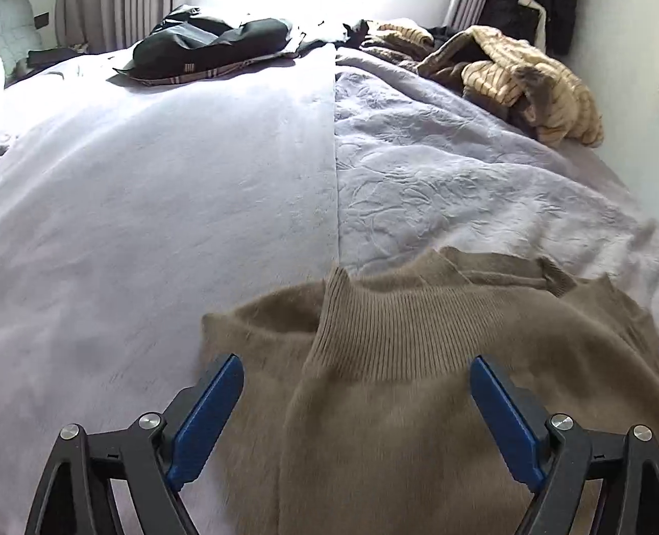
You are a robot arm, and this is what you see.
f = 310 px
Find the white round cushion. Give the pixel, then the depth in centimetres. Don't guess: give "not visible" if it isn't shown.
not visible

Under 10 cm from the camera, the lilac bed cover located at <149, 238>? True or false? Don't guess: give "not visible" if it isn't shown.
False.

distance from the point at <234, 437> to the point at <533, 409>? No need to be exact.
Roughly 14 cm.

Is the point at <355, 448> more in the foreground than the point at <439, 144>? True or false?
True.

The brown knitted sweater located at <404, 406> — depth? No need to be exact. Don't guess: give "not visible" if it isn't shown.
The camera is 16 cm from the brown knitted sweater located at <404, 406>.

